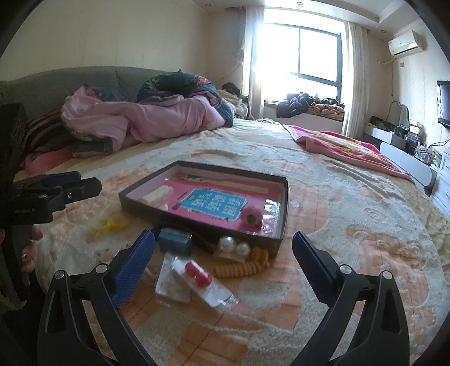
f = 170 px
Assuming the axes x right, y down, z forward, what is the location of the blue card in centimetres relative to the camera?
(-1.3, 3.7, 34.3)

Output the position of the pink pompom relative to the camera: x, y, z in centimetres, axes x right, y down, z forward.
(4.4, 4.6, 27.2)

